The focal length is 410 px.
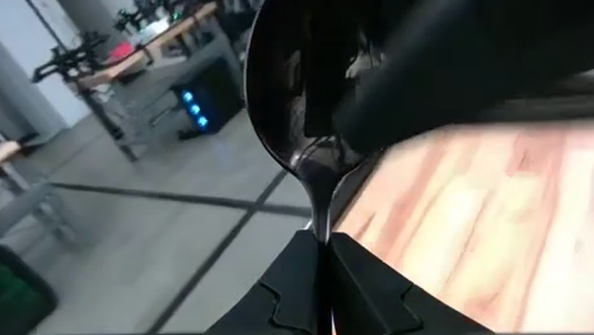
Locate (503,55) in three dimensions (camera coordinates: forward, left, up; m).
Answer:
(0.085, -0.042, 0.023)

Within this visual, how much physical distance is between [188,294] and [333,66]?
2.00 metres

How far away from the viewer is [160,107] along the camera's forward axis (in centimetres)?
339.8

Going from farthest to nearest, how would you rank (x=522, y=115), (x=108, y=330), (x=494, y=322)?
(x=108, y=330) → (x=522, y=115) → (x=494, y=322)

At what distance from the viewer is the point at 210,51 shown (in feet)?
11.76

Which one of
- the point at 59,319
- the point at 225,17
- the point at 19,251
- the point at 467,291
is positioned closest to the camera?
the point at 467,291

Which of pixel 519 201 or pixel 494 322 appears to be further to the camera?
pixel 519 201

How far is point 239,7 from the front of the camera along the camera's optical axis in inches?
174.21

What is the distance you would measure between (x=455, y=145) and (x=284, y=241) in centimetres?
143.6

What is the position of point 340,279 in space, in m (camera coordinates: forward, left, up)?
(0.084, -0.009, -0.023)

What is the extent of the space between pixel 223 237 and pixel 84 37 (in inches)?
85.54

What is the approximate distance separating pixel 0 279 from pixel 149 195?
3.598 feet

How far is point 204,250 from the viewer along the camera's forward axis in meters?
2.17

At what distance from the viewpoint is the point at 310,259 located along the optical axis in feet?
0.29

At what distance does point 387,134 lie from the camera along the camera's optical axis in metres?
0.09

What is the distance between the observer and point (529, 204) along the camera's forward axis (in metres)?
0.46

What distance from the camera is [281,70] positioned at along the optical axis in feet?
0.35

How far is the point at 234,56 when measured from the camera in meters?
3.61

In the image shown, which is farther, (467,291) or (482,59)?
(467,291)

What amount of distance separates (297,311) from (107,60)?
11.564 feet

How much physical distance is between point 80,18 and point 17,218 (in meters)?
2.39

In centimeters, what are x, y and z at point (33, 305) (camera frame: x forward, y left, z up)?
(225.1, 149.2, -77.9)

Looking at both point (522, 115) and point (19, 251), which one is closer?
point (522, 115)
